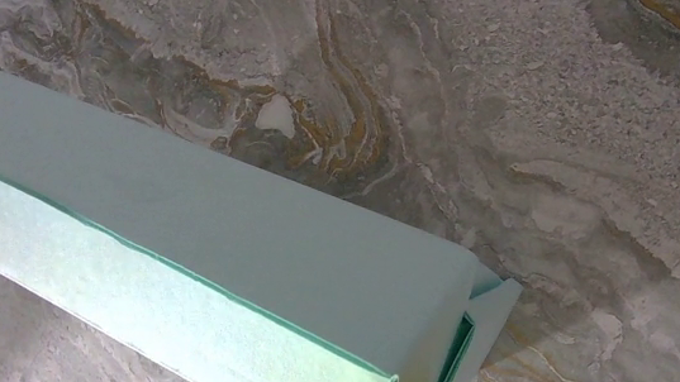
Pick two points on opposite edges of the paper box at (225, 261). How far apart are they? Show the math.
True span ≈ 5.3 cm
Opposite edges: (182, 374), (260, 171)
Span in pixels = √((260 - 182)² + (374 - 171)²) = 217 px
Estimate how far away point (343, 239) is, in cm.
9.9
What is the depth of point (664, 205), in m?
0.18
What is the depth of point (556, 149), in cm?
18.8
